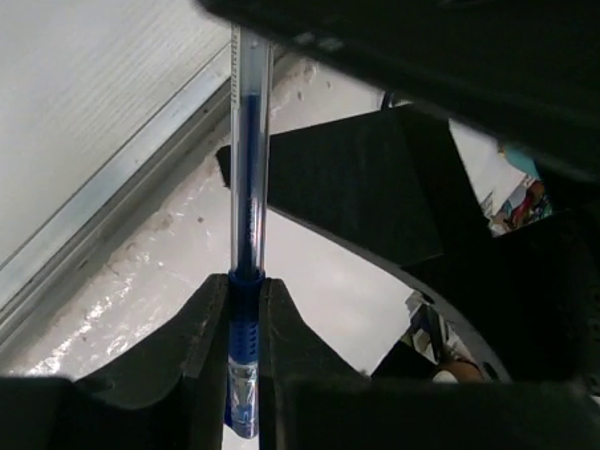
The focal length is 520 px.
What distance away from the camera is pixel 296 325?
0.102 m

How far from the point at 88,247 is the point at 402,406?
28.8 centimetres

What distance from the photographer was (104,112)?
0.251m

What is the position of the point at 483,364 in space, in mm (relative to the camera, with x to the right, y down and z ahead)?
(59, 45, 172)

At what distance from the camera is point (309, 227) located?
163mm

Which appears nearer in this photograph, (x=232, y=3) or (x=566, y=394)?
(x=566, y=394)

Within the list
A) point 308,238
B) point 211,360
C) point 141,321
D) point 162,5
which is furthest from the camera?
point 308,238

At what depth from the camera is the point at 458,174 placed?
0.169 metres

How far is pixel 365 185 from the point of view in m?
0.164

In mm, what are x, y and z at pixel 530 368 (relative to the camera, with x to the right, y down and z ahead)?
(68, 43, 158)

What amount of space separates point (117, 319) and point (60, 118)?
14.5 centimetres

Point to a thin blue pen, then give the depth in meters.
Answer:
[246, 166], 0.123 meters

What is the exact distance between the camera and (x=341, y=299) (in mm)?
582

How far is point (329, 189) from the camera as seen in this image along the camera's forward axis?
0.534 feet

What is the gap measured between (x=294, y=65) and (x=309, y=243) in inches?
6.82

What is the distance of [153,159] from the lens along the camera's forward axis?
0.976ft

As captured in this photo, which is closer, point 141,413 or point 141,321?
point 141,413

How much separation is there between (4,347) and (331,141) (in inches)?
9.21
